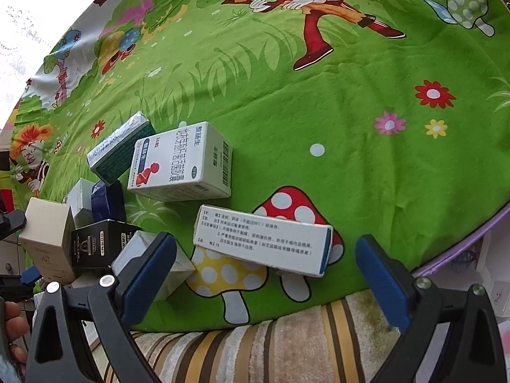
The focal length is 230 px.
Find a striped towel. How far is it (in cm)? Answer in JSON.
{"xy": [282, 352], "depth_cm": 8.6}
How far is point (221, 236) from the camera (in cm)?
11.4
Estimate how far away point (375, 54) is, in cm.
15.8
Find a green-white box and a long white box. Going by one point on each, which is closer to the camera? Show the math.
Green-white box: pixel (117, 151), depth ≈ 16.5 cm
Long white box: pixel (263, 240), depth ≈ 10.7 cm
Compare the depths: 10.7 < 16.5
Answer: long white box
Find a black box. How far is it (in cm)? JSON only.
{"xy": [95, 242], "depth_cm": 13.8}
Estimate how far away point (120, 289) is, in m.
0.062
